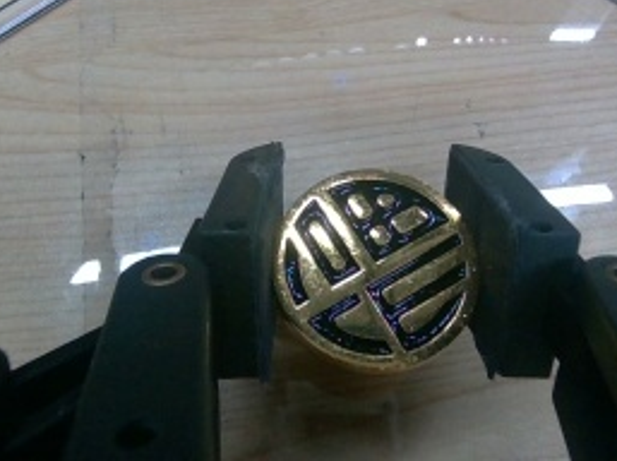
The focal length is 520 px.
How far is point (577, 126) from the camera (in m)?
0.134
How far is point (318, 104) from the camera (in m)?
0.136
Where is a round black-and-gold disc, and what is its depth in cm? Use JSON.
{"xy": [375, 262], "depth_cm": 7.9}
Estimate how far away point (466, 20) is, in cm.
15.0
